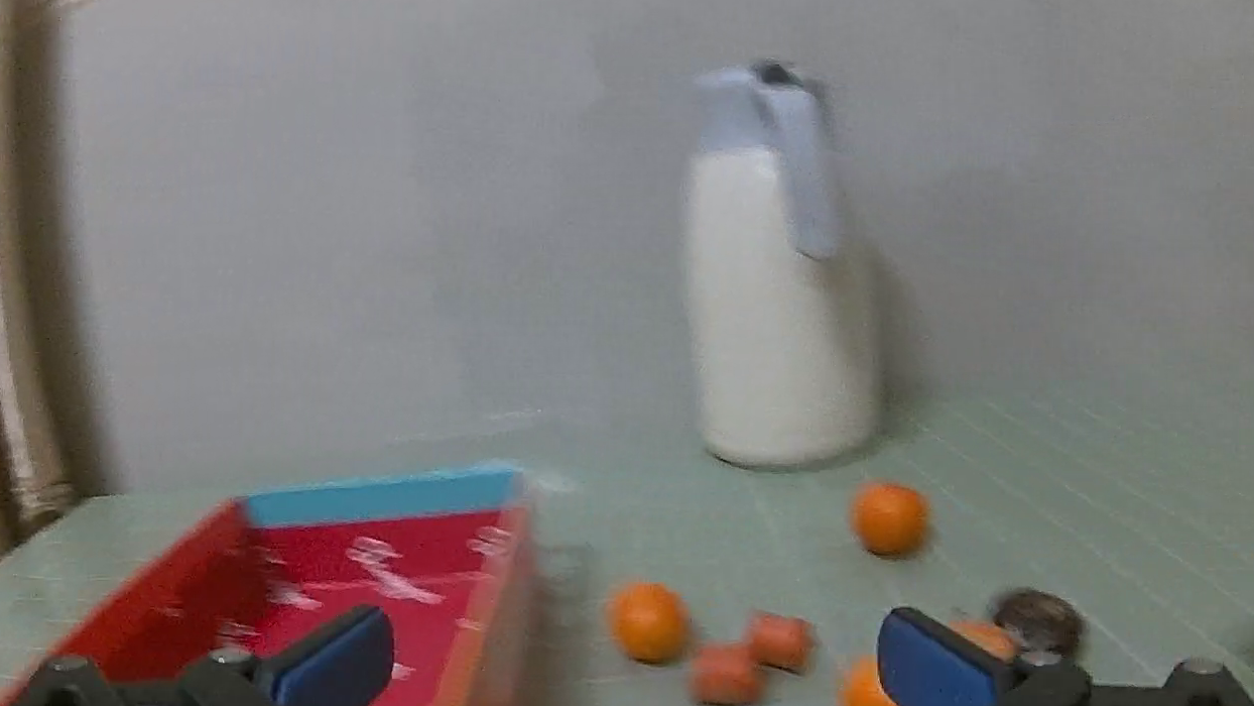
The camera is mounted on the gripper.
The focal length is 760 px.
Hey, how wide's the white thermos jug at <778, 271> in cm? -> 11.9
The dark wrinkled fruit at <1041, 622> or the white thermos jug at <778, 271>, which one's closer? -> dark wrinkled fruit
